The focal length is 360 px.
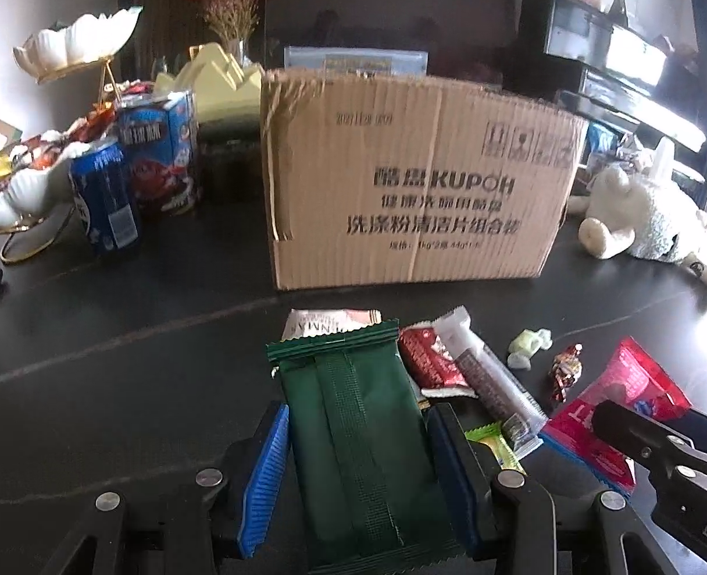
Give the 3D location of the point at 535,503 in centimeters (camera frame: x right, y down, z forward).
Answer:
(4.0, 4.6, 6.0)

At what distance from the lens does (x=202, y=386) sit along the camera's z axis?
0.199m

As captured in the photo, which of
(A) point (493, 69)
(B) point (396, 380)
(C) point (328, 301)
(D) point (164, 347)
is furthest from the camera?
(A) point (493, 69)

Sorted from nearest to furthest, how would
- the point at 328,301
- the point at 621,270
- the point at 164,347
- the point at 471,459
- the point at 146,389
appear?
the point at 471,459, the point at 146,389, the point at 164,347, the point at 328,301, the point at 621,270

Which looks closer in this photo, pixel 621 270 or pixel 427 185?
pixel 427 185

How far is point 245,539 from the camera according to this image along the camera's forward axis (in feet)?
0.192

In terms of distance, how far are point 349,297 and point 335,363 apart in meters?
0.138

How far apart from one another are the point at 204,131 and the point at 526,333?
386 millimetres

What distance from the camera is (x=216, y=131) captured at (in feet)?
1.192

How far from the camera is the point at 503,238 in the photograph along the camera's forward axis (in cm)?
26.2

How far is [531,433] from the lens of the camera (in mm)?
168

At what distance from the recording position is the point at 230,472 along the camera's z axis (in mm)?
77

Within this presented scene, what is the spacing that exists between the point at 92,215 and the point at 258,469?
1.042 ft

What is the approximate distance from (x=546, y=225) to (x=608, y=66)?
76.80 inches

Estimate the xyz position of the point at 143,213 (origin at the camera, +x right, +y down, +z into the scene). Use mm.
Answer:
(-240, -90, 355)

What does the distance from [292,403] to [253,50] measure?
1668 mm

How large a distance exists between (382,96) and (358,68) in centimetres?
32.4

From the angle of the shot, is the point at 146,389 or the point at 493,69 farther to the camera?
the point at 493,69

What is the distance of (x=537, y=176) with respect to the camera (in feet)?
0.753

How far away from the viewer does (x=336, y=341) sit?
0.136 m

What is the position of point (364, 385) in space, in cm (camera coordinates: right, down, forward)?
(0.4, 3.5, 12.5)

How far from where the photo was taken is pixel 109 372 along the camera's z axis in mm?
199

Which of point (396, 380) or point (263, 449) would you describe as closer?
point (263, 449)
